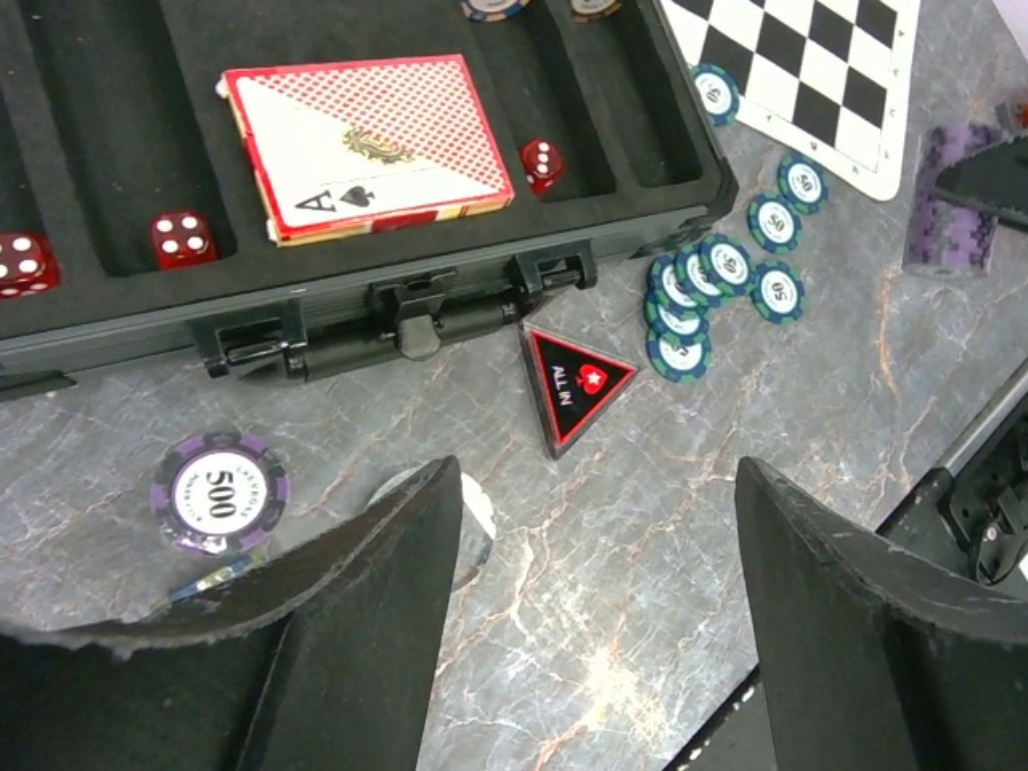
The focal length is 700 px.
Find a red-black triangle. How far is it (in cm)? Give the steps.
Position in the image: (579, 376)
Endpoints: (546, 442), (581, 345)
Size in pixels = √((581 − 546)² + (442 − 345)²) = 103 px
True size ≈ 5.2 cm
Depth = focal length × true size ÷ size in pixels = 700 × 5.2 ÷ 103 = 35.3 cm
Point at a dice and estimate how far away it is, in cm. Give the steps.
Position in the image: (182, 236)
Endpoints: (177, 212), (188, 265)
Size in pixels = √((188 − 177)² + (265 − 212)²) = 54 px
True size ≈ 1.9 cm
Depth = focal length × true size ÷ size in pixels = 700 × 1.9 ÷ 54 = 24.6 cm
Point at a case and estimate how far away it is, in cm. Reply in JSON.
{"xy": [77, 140], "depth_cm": 24.2}
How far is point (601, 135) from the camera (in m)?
0.312
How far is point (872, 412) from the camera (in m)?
0.437
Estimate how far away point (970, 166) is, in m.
0.310
